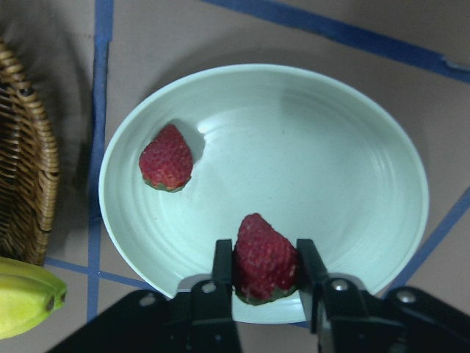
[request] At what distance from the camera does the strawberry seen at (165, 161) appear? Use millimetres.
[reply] 190 mm
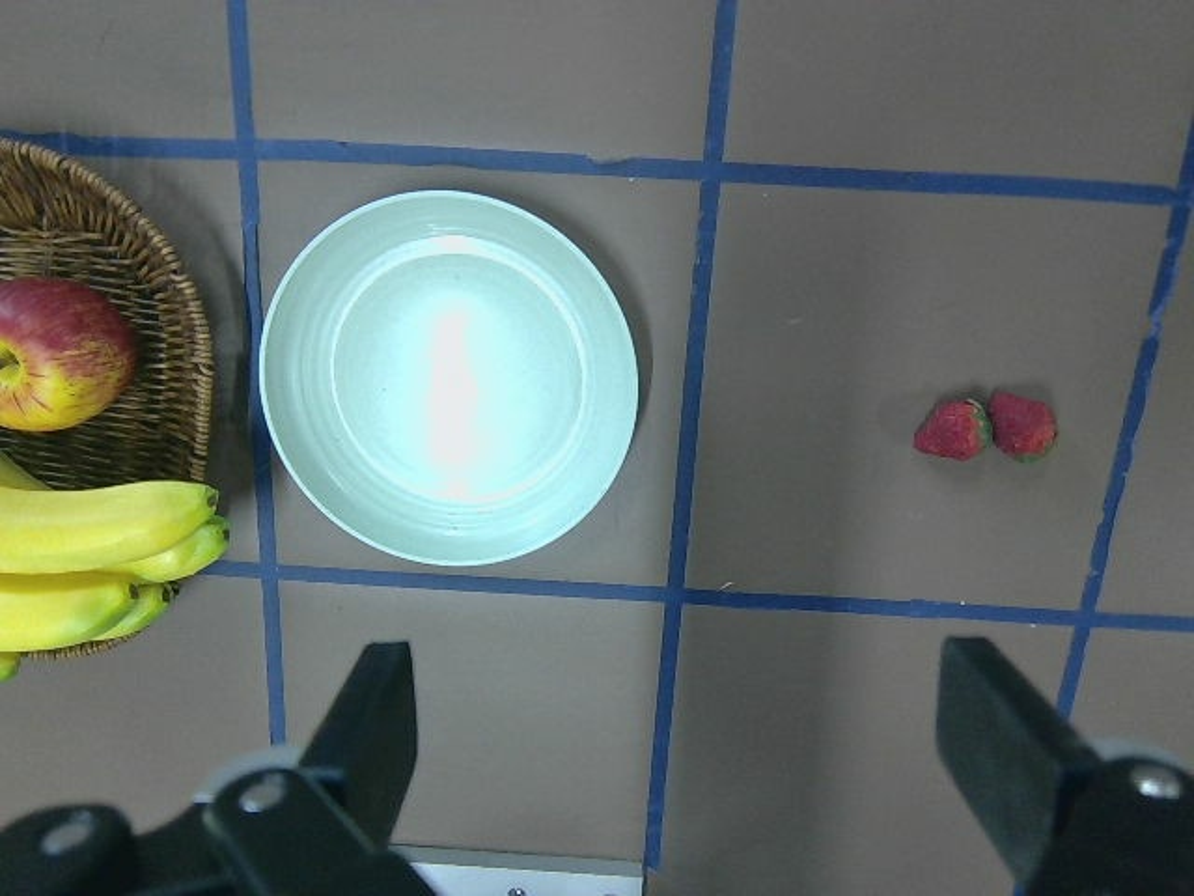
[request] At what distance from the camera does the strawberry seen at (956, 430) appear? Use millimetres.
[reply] 454 mm
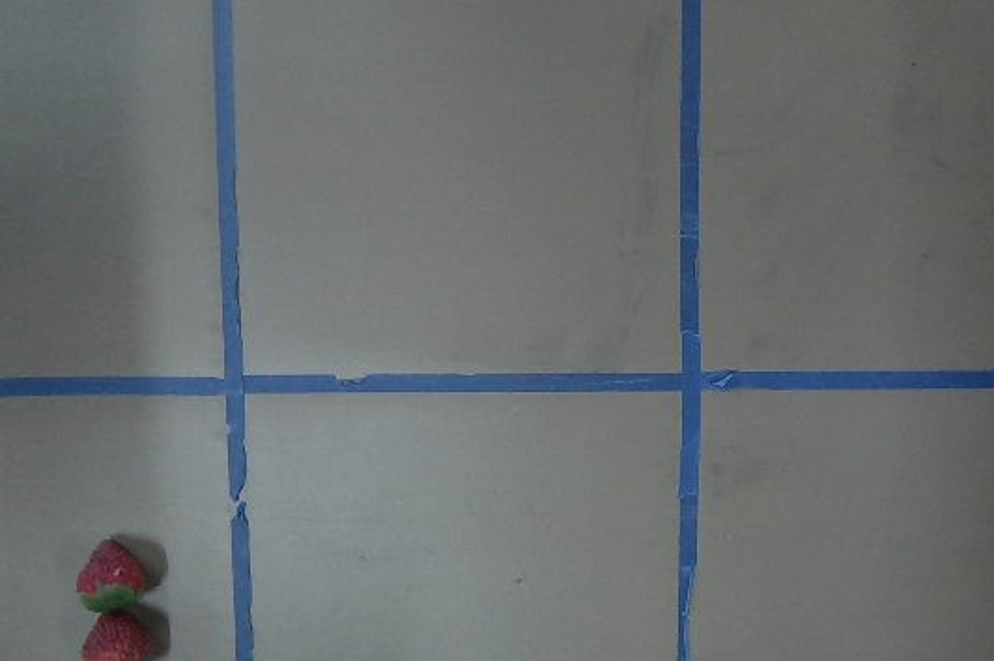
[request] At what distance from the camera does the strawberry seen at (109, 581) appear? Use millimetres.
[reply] 449 mm
